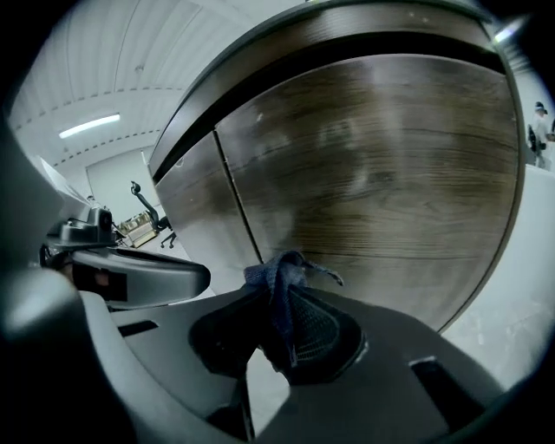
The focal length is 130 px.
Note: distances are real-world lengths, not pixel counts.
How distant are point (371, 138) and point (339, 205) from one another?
66 millimetres

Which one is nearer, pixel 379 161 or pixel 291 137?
pixel 379 161

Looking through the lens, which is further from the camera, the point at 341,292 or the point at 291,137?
the point at 341,292

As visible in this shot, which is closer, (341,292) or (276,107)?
(276,107)

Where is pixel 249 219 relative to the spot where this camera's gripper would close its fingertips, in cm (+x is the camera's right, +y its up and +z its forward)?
(-3.4, 5.3, 8.3)

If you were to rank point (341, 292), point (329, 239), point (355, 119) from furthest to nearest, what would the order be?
point (341, 292)
point (329, 239)
point (355, 119)

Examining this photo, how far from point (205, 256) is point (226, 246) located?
0.485 ft

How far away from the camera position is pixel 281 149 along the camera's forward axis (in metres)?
0.123

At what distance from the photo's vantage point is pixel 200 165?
0.187 metres

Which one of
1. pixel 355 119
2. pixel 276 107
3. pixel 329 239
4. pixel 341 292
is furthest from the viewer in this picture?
pixel 341 292

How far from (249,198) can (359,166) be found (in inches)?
5.18

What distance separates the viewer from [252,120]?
0.118m

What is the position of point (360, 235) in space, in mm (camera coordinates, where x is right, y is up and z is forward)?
(85, -16, 122)

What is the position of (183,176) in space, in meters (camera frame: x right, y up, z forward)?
(-0.190, 0.087, 0.225)

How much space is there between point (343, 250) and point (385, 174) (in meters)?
0.090

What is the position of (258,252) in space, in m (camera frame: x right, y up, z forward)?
(-0.031, -0.055, 0.215)

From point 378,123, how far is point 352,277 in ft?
0.552

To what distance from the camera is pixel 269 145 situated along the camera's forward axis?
12.6 centimetres

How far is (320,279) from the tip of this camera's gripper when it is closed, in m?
0.106

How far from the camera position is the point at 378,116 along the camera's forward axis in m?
0.070

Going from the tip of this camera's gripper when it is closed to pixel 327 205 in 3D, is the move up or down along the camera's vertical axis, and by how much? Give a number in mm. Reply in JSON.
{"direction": "up", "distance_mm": 67}

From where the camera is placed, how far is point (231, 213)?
0.662 ft

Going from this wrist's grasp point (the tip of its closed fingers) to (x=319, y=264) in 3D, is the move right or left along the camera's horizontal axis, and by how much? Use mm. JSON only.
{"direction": "right", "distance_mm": 63}

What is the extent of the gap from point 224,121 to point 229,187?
88mm

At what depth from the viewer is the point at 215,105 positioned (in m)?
0.129

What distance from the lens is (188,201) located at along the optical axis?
255 millimetres

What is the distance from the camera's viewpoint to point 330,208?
126mm
